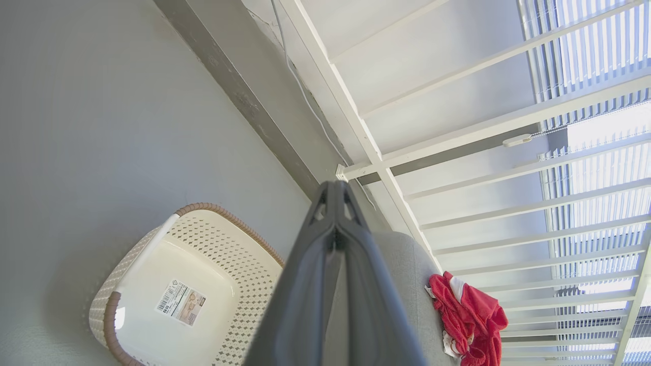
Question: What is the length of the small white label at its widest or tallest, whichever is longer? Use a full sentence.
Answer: The true length of the small white label, not its pixel size, is 77 millimeters.

